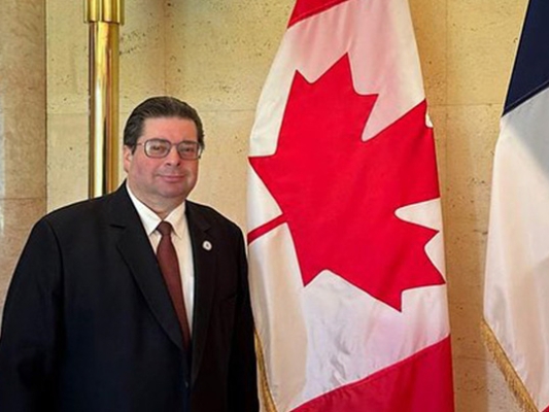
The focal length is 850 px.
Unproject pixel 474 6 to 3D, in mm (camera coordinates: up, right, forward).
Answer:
(566, 567, 2428)

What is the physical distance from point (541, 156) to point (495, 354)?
492 millimetres

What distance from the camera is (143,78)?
2.91 metres

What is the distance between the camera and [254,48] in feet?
9.03

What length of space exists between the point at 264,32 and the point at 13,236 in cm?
102

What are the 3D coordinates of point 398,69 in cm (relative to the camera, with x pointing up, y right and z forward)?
(36, 32, 223)

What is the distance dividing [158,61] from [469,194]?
45.4 inches

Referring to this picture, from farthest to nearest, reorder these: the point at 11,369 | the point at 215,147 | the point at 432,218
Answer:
the point at 215,147 → the point at 432,218 → the point at 11,369

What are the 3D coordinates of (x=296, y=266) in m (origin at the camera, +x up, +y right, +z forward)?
(-0.16, 0.06, 2.26)

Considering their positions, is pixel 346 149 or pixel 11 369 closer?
pixel 11 369

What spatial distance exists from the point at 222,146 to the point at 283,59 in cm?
56

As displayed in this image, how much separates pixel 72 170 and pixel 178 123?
119 cm

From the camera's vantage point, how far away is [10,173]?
2.49 metres

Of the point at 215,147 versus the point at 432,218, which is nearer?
the point at 432,218

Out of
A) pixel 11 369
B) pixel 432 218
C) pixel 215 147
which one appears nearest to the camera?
pixel 11 369

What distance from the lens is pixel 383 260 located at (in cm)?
218

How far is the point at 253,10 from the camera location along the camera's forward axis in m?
2.75

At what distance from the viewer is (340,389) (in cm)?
222

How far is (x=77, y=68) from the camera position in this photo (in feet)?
9.71

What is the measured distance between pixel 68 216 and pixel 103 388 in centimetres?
39

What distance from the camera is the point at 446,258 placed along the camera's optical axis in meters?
2.50

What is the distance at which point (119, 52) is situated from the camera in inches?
114

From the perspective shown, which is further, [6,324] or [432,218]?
[432,218]
